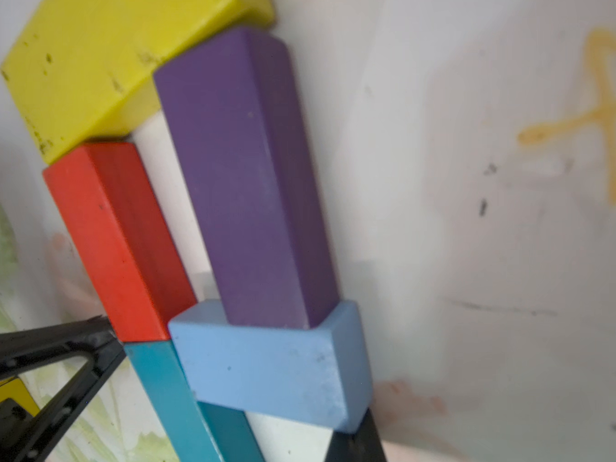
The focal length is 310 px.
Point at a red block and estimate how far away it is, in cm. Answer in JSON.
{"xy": [98, 183], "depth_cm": 9.1}
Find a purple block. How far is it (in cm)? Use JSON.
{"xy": [225, 88], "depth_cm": 6.3}
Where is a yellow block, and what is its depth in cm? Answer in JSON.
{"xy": [122, 12], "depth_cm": 6.9}
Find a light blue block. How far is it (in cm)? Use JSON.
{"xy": [286, 373], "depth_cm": 8.0}
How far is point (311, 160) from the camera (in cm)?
7.4
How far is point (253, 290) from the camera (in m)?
0.076
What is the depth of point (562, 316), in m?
0.063
